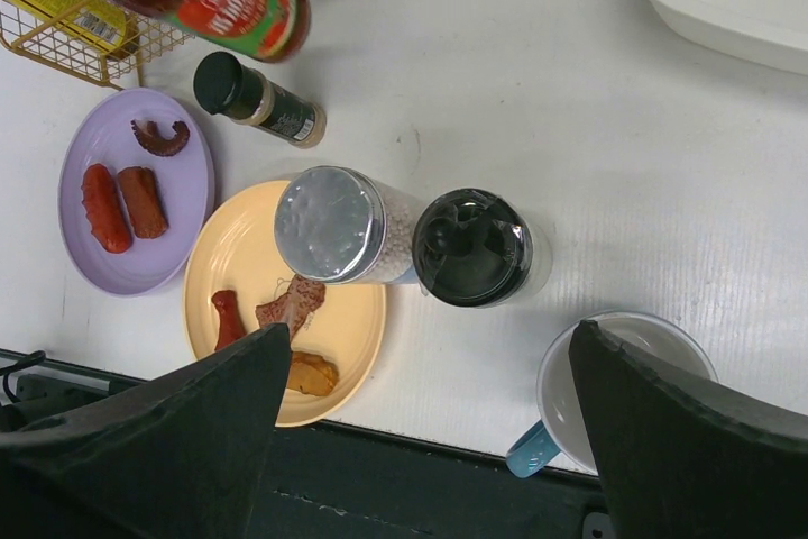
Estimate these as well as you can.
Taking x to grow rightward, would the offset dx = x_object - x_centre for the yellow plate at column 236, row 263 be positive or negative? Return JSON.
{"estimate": "negative"}

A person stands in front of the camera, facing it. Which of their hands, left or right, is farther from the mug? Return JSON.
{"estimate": "right"}

